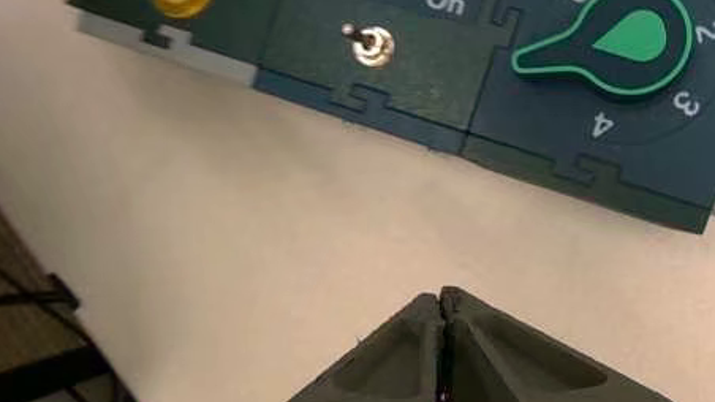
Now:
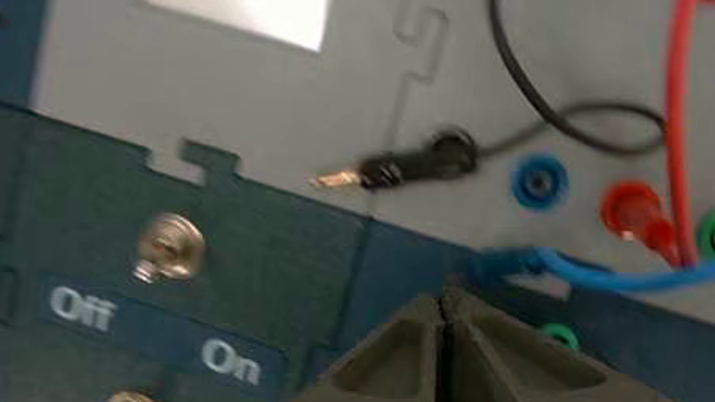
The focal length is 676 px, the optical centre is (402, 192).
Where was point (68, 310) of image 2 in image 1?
out of view
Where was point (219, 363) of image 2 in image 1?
[437, 2]
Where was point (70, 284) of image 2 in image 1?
out of view
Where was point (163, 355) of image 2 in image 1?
[398, 0]
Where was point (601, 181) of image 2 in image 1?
out of view
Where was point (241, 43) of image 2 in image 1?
out of view
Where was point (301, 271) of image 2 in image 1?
out of view
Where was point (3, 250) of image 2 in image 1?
out of view
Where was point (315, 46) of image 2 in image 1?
out of view
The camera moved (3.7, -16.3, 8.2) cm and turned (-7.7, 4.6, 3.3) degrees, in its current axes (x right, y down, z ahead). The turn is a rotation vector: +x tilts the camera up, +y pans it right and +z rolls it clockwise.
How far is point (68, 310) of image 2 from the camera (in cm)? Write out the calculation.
In image 1: out of view, so can't triangulate
Depth by eye: about 19.0 cm
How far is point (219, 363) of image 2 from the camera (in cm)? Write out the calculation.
In image 1: (437, 2)
Lens distortion: small
Corrected for the turn = (437, 2) rotated by (7.7, -4.6, -3.3) degrees = (369, -101)
Disparity in y = -101 - 363 = -464 px
Pixels from centre = -101 - 192 = -293 px
Depth = (focal length * move down - pixels from centre * move ahead) / disparity = (676 * (-16.3) - (-293) * 8.2) / (-464) = (-11018.8 - (-2402.6)) / (-464) = -8616.2 / (-464) = 18.6 cm
